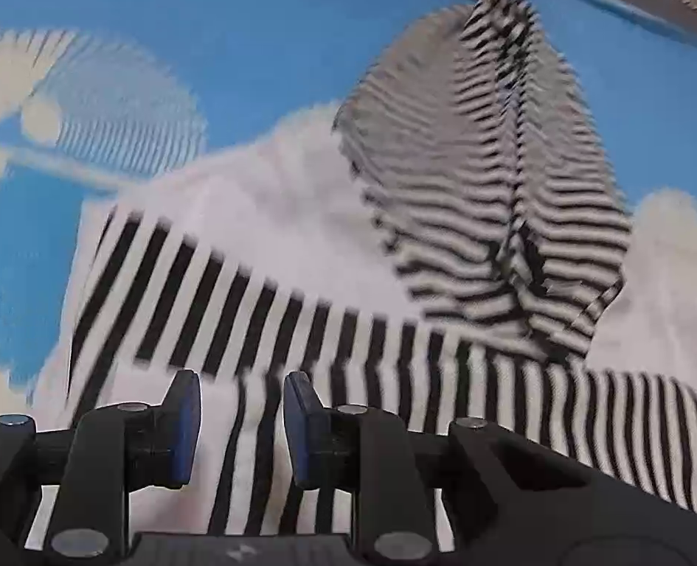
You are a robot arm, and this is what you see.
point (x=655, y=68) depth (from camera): 65.4 cm
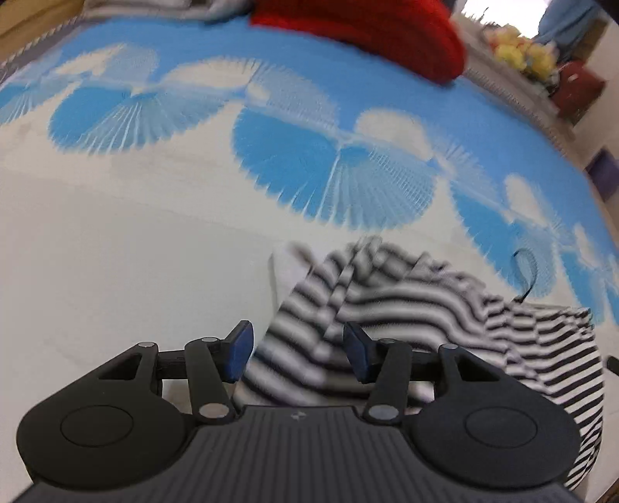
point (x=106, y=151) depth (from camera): 24.0 cm
